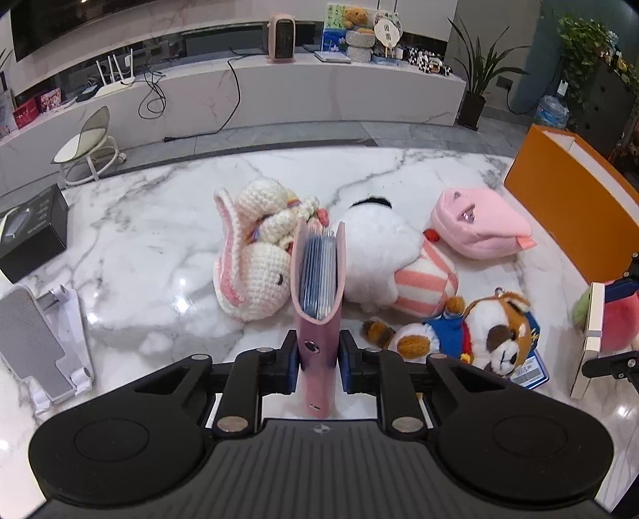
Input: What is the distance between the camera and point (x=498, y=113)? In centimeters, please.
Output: 178.0 cm.
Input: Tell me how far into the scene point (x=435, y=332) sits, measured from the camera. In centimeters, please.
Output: 18.7 cm.
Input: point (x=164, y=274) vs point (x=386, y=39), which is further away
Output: Point (x=386, y=39).
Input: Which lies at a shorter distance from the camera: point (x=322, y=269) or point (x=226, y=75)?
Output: Point (x=322, y=269).
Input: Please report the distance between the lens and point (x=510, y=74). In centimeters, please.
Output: 151.9 cm.
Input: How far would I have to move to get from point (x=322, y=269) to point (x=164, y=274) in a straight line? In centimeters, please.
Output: 21.0 cm.
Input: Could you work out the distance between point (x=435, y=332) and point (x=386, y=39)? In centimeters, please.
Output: 156.9 cm.
